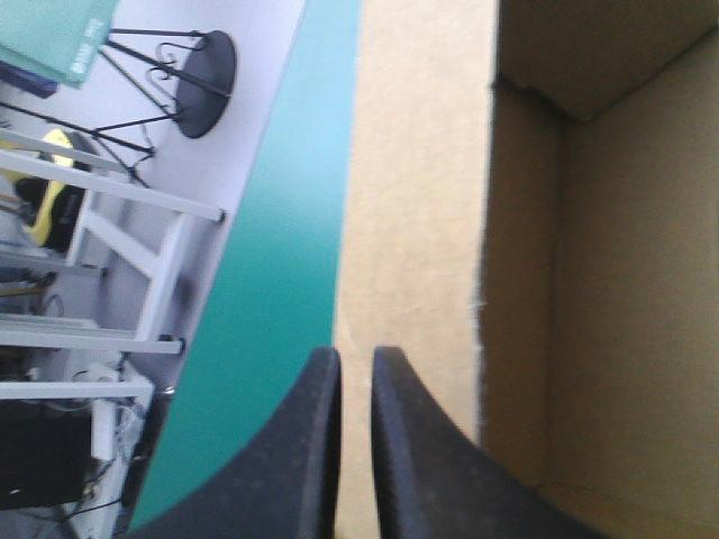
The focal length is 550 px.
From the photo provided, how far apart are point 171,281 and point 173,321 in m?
0.235

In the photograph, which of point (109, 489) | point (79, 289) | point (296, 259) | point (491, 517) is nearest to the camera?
point (491, 517)

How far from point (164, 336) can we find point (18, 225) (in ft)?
5.921

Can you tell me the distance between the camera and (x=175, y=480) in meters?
0.636

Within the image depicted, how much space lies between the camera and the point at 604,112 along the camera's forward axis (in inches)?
13.20

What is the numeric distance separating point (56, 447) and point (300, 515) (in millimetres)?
2484

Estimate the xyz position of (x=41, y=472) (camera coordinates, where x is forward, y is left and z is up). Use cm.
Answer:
(211.6, 118.2, -87.2)

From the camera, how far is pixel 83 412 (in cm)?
218.9

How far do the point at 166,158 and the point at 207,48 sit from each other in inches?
22.19

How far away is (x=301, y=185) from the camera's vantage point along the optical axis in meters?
0.563

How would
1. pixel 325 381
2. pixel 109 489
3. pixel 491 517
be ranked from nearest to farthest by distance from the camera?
pixel 491 517, pixel 325 381, pixel 109 489

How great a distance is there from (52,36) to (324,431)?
2114 mm

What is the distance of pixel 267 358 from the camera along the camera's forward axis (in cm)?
55.6

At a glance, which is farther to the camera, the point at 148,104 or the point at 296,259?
the point at 148,104

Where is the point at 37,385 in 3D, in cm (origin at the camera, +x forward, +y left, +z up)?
(195.5, 110.3, -50.3)

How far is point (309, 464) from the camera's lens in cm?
7.4

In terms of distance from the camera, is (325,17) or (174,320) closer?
(325,17)

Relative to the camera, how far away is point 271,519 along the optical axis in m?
0.060

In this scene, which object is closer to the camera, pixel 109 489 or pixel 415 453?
pixel 415 453

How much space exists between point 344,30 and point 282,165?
15.1cm

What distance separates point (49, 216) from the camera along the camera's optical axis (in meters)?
3.232

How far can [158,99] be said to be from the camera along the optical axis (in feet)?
9.552

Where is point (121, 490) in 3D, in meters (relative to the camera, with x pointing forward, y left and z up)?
(2.202, 0.912, -0.978)
